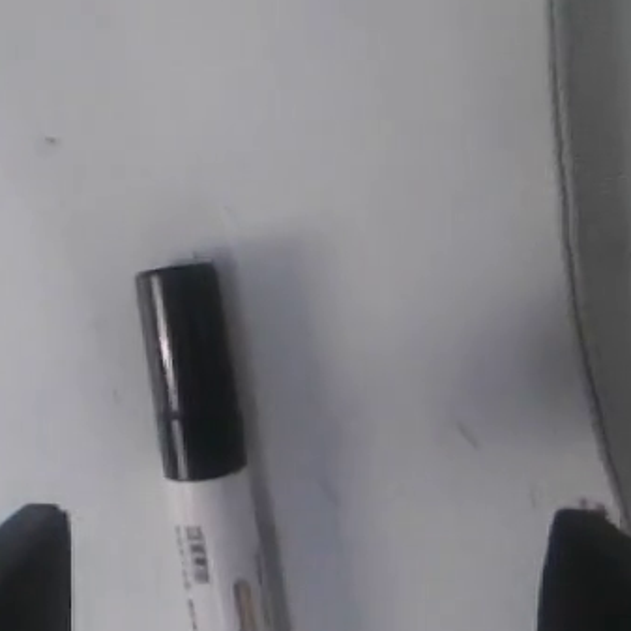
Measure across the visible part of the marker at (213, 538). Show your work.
Physical span ≈ 1.4 cm
Edge pixels: (177, 544), (256, 533)
Span in pixels = √((256 − 177)² + (544 − 533)²) = 80 px
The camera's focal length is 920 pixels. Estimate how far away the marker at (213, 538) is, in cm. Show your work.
Distance from the camera = focal length × physical span / span in pixels = 920 × 1.4 / 80 = 16.1 cm
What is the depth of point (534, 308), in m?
0.166
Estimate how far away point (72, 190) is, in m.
0.156
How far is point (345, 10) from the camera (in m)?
0.157
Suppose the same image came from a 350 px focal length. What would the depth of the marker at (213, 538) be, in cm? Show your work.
Distance from the camera = focal length × physical span / span in pixels = 350 × 1.4 / 80 = 6.1 cm
